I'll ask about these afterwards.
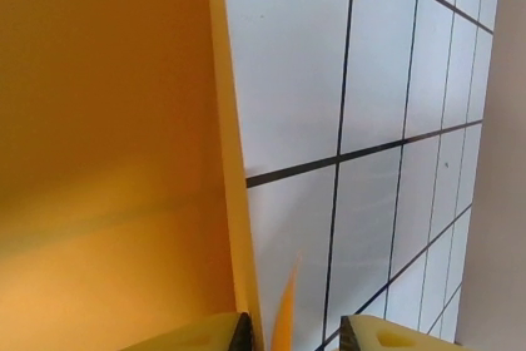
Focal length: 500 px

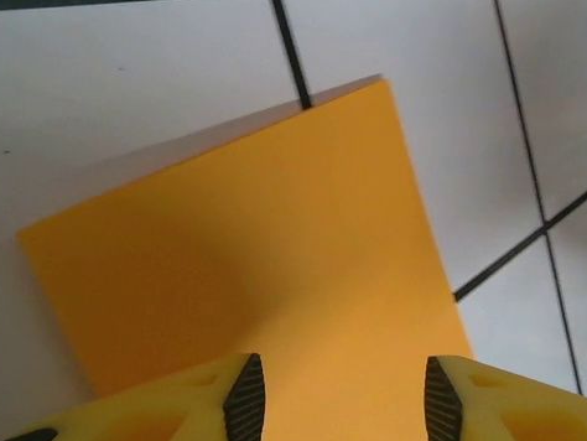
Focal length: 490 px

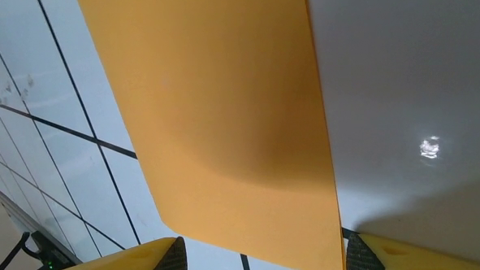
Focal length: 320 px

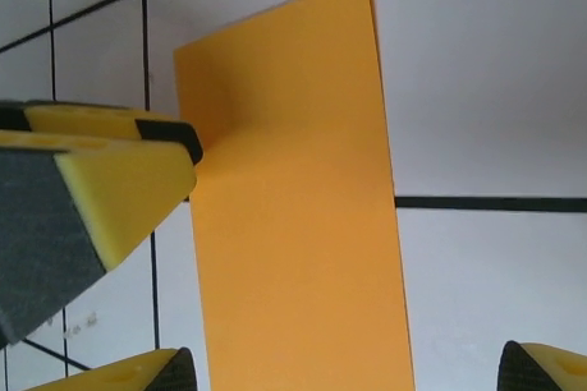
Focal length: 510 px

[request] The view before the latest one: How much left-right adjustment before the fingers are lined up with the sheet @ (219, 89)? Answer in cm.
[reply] left: 1.4
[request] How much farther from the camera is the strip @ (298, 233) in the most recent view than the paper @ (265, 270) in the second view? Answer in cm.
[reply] 7.0
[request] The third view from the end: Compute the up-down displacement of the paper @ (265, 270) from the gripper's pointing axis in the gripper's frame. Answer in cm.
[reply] up: 0.8
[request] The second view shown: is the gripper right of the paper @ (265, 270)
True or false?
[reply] True
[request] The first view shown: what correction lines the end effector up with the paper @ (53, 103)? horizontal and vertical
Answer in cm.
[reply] left: 5.4; up: 3.4
